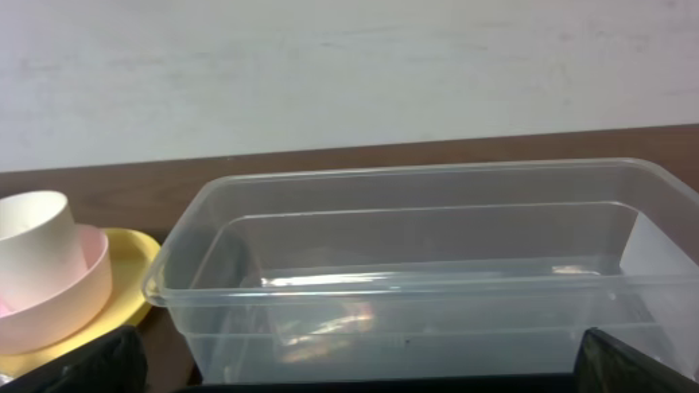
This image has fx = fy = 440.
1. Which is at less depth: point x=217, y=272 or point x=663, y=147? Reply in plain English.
The nearer one is point x=217, y=272.
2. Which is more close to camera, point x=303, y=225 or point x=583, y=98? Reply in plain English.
The closer one is point x=303, y=225.
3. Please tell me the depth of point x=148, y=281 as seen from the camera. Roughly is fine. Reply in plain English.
Around 0.23 metres.
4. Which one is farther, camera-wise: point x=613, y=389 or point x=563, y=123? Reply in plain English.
Looks like point x=563, y=123.
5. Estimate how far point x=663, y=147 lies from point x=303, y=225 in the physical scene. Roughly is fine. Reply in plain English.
About 0.52 metres apart.
